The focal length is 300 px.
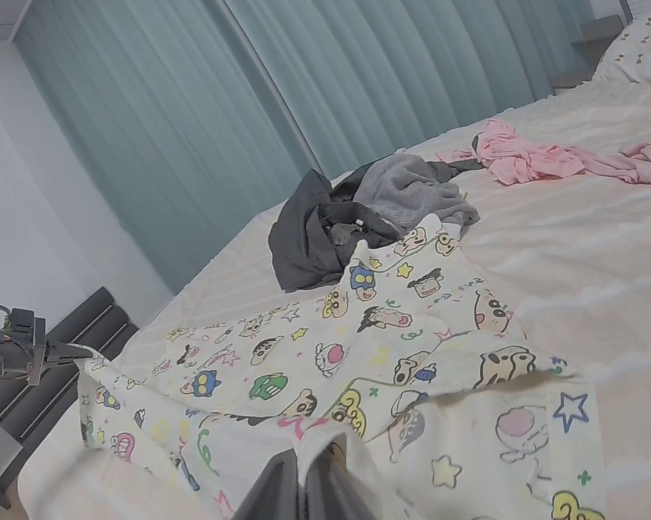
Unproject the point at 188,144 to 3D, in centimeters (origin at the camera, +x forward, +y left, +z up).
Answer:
(177.7, 85.6, 76.1)

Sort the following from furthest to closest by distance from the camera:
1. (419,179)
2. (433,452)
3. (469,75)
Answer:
(469,75)
(419,179)
(433,452)

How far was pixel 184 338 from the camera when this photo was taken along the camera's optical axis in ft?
1.744

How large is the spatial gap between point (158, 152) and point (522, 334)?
7.201 ft

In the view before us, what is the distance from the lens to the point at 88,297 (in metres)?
1.817

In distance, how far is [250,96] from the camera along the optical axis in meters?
1.577

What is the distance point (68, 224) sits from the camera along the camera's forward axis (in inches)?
69.55

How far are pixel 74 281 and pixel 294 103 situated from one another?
1.930 m

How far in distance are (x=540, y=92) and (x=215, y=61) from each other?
1.736 m

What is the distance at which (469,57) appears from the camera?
1.278 m

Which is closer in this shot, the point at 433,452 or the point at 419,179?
the point at 433,452

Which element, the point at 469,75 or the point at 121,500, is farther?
the point at 469,75

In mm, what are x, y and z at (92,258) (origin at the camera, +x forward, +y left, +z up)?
(1893, 1752, 54)

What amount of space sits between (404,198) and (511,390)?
1.089ft

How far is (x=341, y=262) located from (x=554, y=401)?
332 millimetres

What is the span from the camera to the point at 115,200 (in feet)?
6.665

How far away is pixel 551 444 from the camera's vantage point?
137 millimetres

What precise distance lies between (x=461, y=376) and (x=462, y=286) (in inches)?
4.61

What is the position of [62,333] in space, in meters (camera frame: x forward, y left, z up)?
(1.531, 1.761, -0.452)

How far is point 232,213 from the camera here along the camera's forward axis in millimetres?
1971

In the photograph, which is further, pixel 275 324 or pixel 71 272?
pixel 71 272

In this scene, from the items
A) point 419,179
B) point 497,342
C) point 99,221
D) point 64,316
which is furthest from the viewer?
point 99,221

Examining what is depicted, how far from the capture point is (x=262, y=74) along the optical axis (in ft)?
4.929
